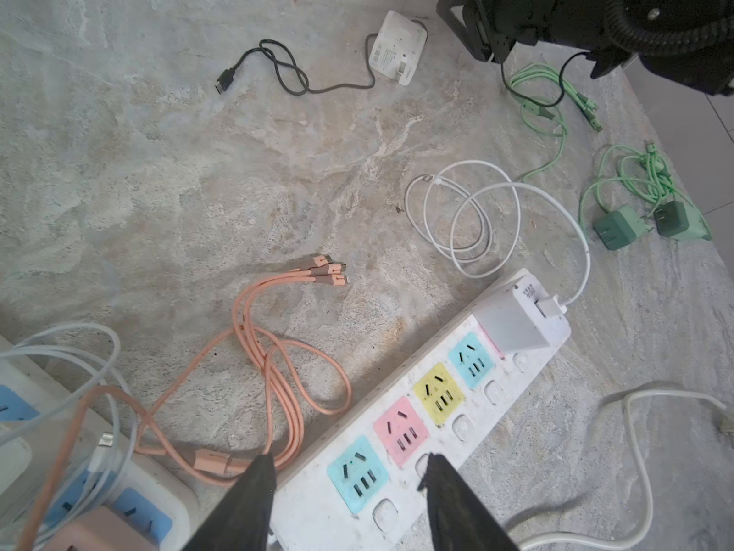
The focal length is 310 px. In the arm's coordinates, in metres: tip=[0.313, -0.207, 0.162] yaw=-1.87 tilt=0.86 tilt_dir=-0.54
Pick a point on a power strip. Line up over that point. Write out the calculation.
Power strip: pixel (348, 500)
Where the gripper would land: (295, 440)
Gap right in the image ≈ 0.036 m
Gap up in the image ≈ -0.035 m
Image right, in the arm's axes = (cos(yaw), sin(yaw)) = (cos(-1.87), sin(-1.87)) = (-0.295, -0.956)
Image up, in the arm's axes = (-sin(yaw), cos(yaw)) = (0.956, -0.295)
Move = gap right × image right + gap up × image up = 0.036 × (-0.295, -0.956) + (-0.035) × (0.956, -0.295) = (-0.044, -0.024) m
Goal = tip + move = (0.313, -0.207) + (-0.044, -0.024) = (0.269, -0.231) m
Length of the move = √((-0.044)² + (-0.024)²) = 0.050 m
Lined up to begin with (within 0.02 m)? 0.050 ≥ 0.02, so no
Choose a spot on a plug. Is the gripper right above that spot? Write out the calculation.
Plug: pixel (226, 77)
Where the gripper would land: (295, 440)
Gap right in the image ≈ -0.087 m
Gap up in the image ≈ 0.308 m
Image right, in the arm's axes = (cos(yaw), sin(yaw)) = (cos(-1.87), sin(-1.87)) = (-0.295, -0.956)
Image up, in the arm's axes = (-sin(yaw), cos(yaw)) = (0.956, -0.295)
Move = gap right × image right + gap up × image up = -0.087 × (-0.295, -0.956) + 0.308 × (0.956, -0.295) = (0.320, -0.008) m
Goal = tip + move = (0.313, -0.207) + (0.320, -0.008) = (0.633, -0.215) m
Length of the move = √(0.320² + (-0.008)²) = 0.320 m
Lined up (within 0.02 m)? 0.320 ≥ 0.02, so no
